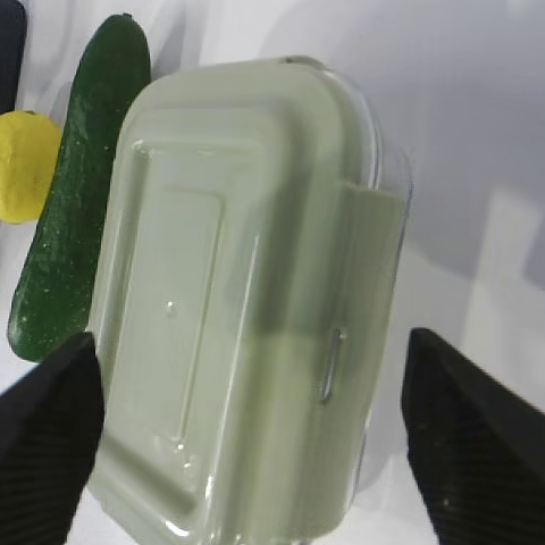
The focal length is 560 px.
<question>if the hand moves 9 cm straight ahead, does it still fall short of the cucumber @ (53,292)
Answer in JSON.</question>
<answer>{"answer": true}</answer>
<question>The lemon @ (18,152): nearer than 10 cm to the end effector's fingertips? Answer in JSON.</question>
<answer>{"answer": false}</answer>
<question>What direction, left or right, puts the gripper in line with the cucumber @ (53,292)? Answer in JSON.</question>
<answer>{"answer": "left"}</answer>
